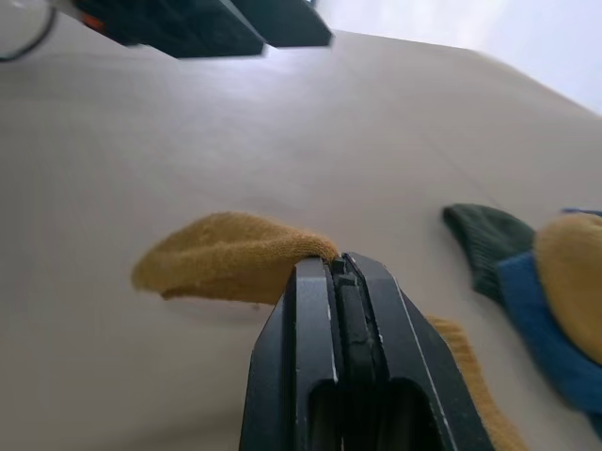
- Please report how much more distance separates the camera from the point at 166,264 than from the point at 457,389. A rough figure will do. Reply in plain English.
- by 2 inches
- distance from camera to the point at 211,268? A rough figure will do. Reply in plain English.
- I'd estimate 4 inches.
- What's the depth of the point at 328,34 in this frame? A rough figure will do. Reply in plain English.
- It's roughly 7 inches from the lens.
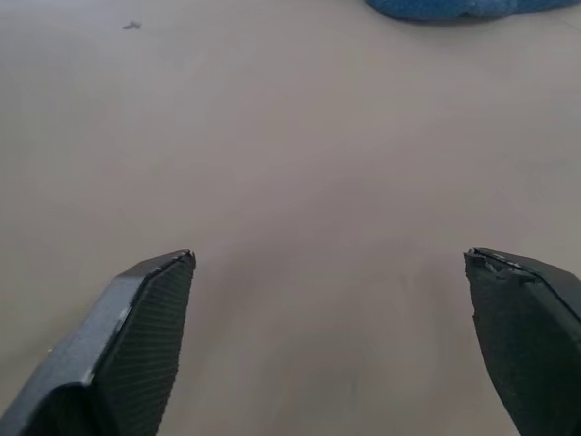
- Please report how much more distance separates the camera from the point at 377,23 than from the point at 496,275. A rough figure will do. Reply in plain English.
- by 7 inches
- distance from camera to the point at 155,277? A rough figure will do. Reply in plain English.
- I'd estimate 3 inches.
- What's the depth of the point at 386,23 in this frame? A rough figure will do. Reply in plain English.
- It's roughly 10 inches from the lens.
